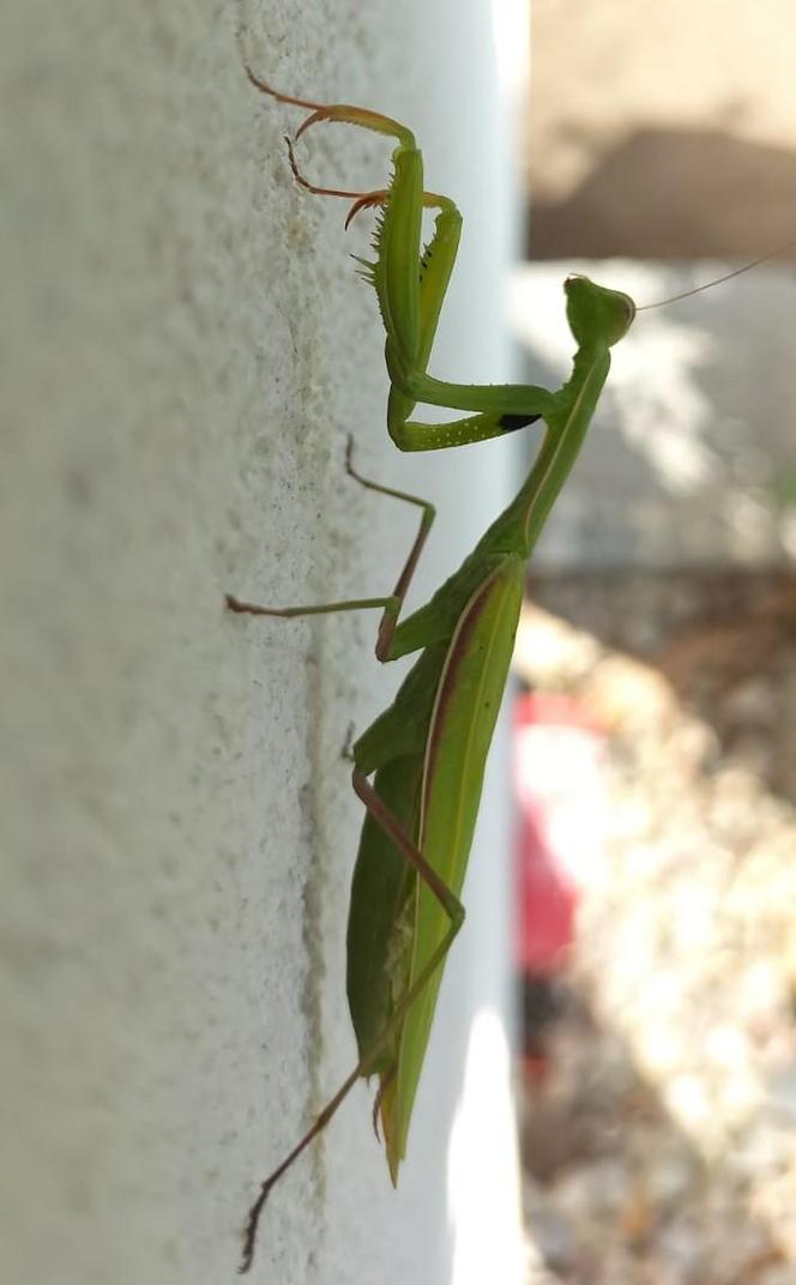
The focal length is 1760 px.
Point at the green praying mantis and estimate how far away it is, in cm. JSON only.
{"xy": [442, 635], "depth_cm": 12.7}
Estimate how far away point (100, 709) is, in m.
0.081
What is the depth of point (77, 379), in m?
0.078
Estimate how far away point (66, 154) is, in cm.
7.7
